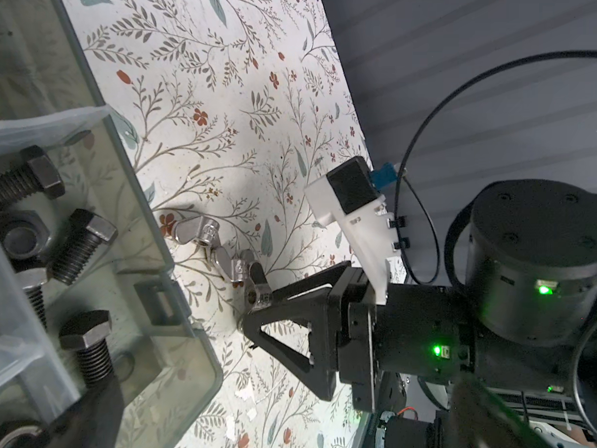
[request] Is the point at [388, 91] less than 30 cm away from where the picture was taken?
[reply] no
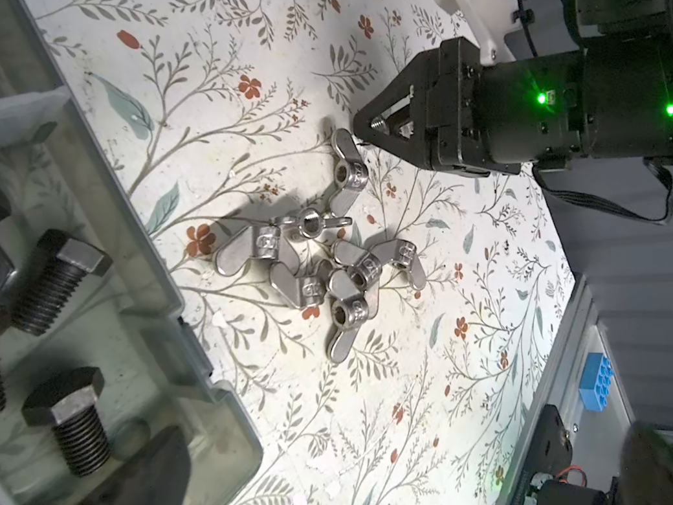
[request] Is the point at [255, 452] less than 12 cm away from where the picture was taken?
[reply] no
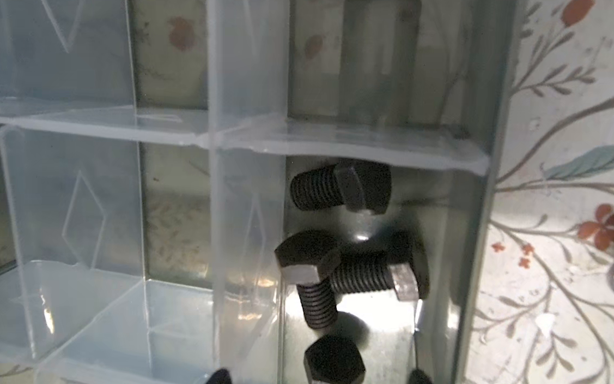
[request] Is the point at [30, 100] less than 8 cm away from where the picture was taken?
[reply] no
